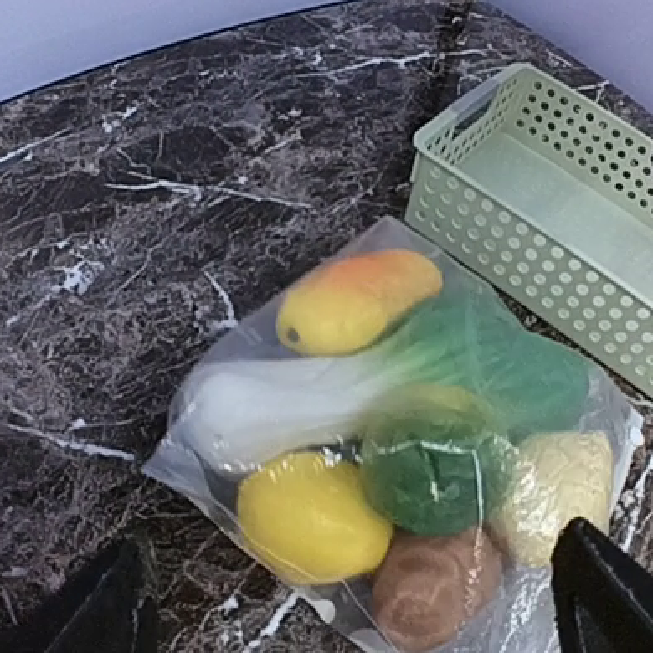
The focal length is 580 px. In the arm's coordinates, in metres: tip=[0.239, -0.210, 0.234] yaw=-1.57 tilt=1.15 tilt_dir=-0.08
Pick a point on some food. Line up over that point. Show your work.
Food: at (308, 523)
Where the gripper would land: (279, 632)
Offset right in the picture: about 0.008 m
Offset up in the picture: about 0.047 m
Picture right, in the arm's axes = (cos(yaw), sin(yaw)) = (cos(-1.57), sin(-1.57)) = (0.001, -1.000)
Picture up, in the arm's axes = (-sin(yaw), cos(yaw)) = (1.000, 0.001)
Move = offset right * picture right + offset up * picture up = 0.008 * (0.001, -1.000) + 0.047 * (1.000, 0.001) = (0.047, -0.008) m
Target = tip + move = (0.239, -0.210) + (0.047, -0.008) = (0.286, -0.218) m
Length of the move = sqrt(0.047^2 + (-0.008)^2) = 0.048 m
Lined up before the move (within 0.02 m)? 0.048 >= 0.02, so no
